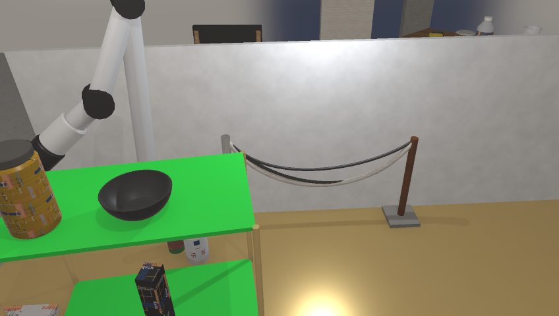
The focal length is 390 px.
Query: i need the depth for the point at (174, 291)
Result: 927 millimeters
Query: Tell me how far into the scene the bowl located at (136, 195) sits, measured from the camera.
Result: 708 millimeters
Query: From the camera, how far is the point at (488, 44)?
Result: 1132 millimeters
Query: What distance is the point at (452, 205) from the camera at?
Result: 1200 millimeters
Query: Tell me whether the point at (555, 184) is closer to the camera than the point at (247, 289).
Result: no
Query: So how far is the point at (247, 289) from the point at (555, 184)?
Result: 1184 millimeters
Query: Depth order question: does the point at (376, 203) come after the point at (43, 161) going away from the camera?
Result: yes
